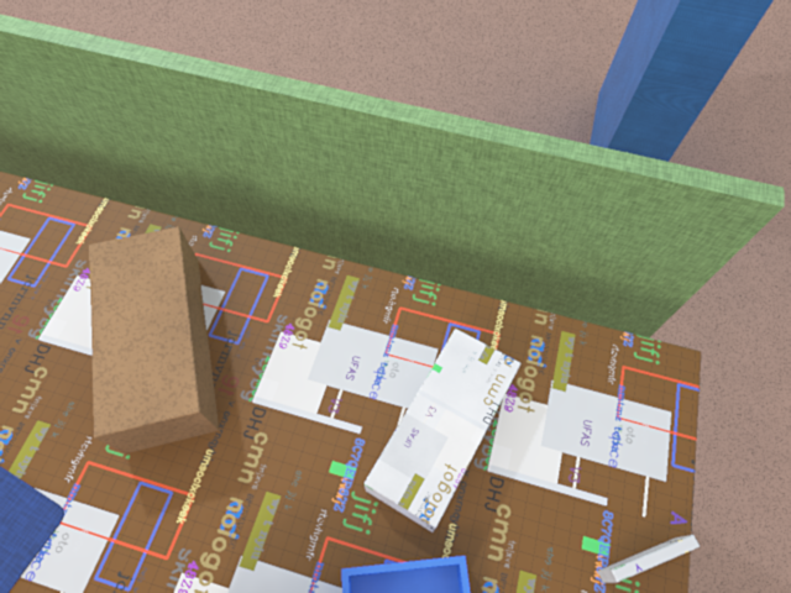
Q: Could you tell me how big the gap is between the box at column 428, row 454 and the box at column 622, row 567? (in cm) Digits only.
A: 12
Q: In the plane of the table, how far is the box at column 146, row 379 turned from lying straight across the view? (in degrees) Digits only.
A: 75
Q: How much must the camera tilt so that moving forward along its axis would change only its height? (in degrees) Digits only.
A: 27
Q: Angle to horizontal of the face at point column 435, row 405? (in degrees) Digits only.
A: 0
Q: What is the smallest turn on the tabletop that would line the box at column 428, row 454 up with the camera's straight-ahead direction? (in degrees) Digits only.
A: 29
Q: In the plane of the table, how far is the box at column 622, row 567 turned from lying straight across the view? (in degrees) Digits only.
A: 20
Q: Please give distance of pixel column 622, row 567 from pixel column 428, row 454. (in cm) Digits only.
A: 16
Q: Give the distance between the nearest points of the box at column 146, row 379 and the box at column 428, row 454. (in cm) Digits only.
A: 13
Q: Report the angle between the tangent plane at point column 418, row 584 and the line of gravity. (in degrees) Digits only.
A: 90
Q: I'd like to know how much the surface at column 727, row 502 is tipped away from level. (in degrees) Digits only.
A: 0
